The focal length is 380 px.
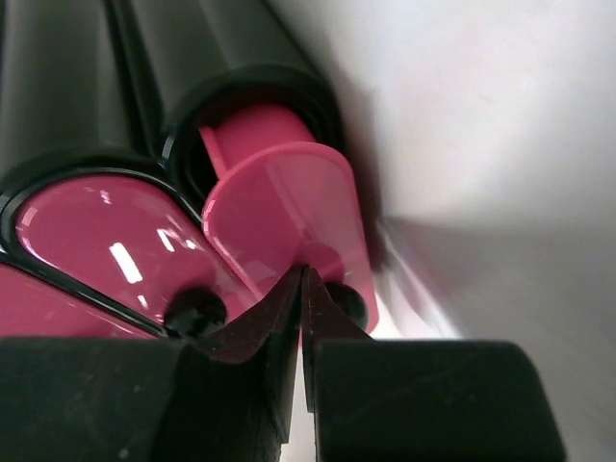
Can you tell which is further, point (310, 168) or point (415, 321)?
point (415, 321)

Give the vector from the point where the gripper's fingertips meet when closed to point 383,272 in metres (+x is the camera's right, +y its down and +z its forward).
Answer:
(0.039, 0.003, 0.040)

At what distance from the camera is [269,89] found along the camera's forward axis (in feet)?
0.405

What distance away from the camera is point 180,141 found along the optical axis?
0.122m

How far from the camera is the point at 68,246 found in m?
0.131

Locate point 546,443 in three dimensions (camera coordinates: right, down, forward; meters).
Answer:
(0.018, 0.017, 0.030)

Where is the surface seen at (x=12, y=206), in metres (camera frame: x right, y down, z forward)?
(-0.096, -0.007, 0.117)

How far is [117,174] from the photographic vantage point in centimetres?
12.3

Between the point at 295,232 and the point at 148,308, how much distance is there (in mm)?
77

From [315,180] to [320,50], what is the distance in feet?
0.146

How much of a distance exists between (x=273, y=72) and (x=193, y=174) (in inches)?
1.73

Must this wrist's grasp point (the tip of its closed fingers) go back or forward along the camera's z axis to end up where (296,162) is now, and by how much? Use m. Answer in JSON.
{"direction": "back", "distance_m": 0.032}

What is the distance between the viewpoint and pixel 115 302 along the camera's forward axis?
15.8cm

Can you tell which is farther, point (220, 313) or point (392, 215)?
point (220, 313)

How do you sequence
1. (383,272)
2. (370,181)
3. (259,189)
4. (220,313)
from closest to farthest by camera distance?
1. (259,189)
2. (370,181)
3. (220,313)
4. (383,272)

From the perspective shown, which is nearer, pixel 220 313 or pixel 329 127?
pixel 329 127

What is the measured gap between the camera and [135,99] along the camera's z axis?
0.141m

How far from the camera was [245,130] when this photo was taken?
0.123m

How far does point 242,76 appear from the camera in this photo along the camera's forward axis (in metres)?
0.120

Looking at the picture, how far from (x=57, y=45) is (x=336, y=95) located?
11.5cm

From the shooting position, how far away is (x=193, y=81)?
120 mm

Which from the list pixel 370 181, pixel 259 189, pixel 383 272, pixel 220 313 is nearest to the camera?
pixel 259 189

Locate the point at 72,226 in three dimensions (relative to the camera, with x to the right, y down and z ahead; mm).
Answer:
(-83, -1, 127)

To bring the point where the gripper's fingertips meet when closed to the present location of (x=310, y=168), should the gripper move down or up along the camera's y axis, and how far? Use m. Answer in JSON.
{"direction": "up", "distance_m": 0.038}

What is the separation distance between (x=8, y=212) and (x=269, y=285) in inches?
3.53

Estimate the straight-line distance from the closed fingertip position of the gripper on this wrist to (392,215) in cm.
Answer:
4.3

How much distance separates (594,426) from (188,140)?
0.415 ft
